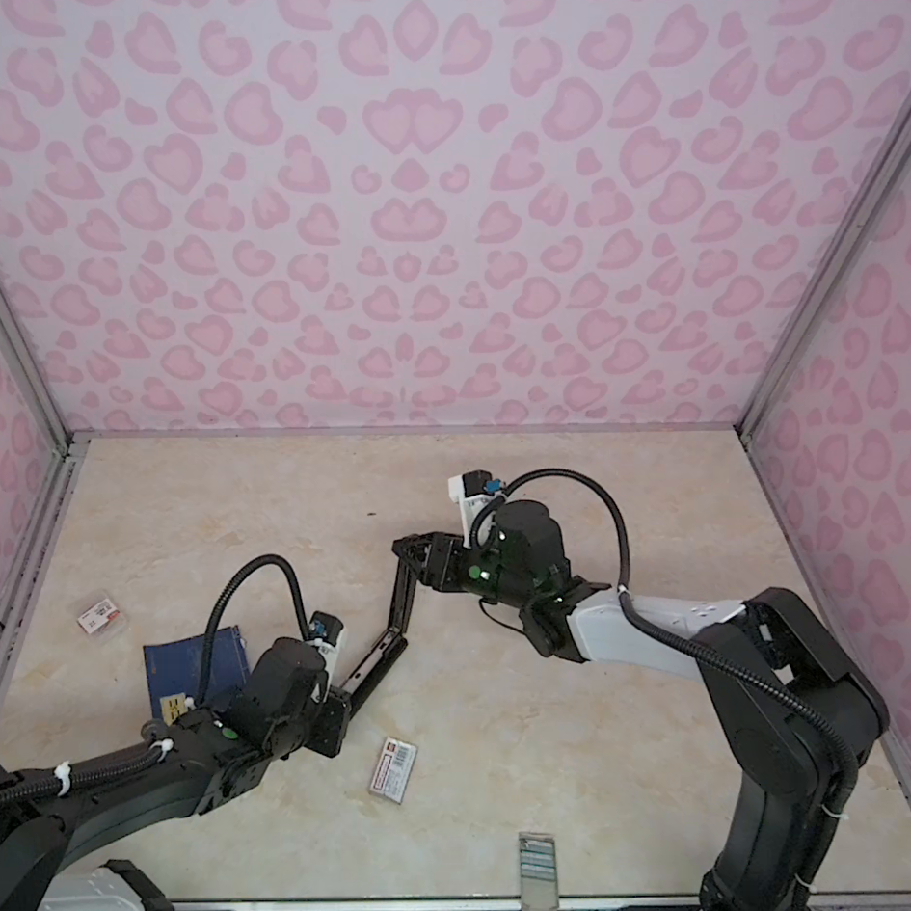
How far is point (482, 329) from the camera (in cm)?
111.3
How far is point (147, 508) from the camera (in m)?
1.126
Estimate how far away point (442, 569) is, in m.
0.821
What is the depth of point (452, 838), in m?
0.825
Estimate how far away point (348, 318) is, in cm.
109.4
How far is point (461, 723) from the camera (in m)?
0.910
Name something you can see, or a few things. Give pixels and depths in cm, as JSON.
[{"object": "small red white staple box", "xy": [101, 614], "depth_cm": 97.2}]
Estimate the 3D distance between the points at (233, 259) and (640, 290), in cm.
59.7
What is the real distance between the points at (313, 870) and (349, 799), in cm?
8.4
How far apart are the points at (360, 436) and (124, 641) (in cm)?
49.7
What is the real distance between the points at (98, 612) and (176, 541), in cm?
16.4
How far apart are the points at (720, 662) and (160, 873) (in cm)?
63.7
